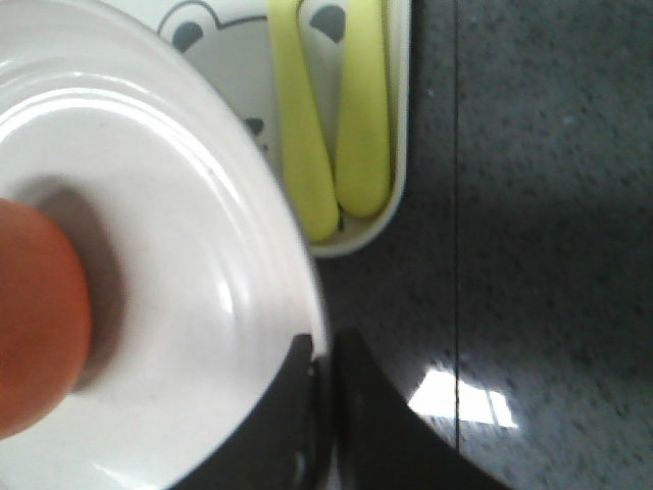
What distance is there between the surface at x=633, y=150 and the surface at x=635, y=17?
0.047 m
what is distance between the surface at x=354, y=91 and the surface at x=44, y=136
0.110 m
How much more depth does the surface at x=635, y=17 have than the surface at x=124, y=370?
0.024 m
